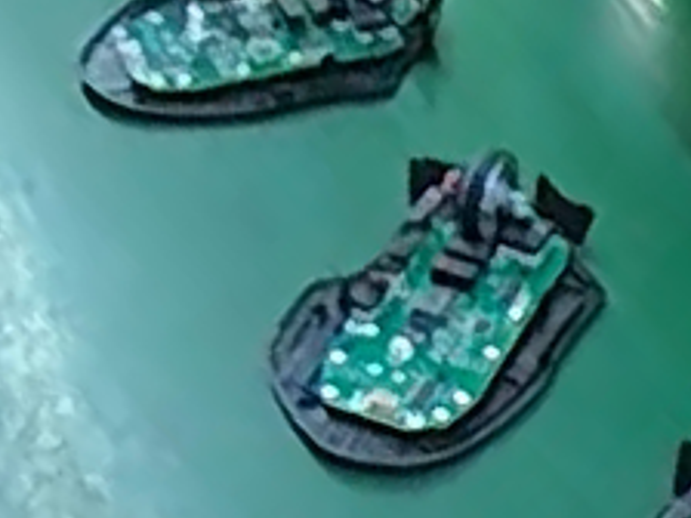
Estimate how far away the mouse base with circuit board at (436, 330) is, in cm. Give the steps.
Edges: (551, 182), (323, 458)
Real size ≈ 10.0 cm
Apparent size = √((551 − 323)² + (458 − 182)²) = 358 px
Focal length ≈ 1780 px
Distance from the camera = focal length × real size / apparent size = 1780 × 10.0 / 358 = 49.7 cm
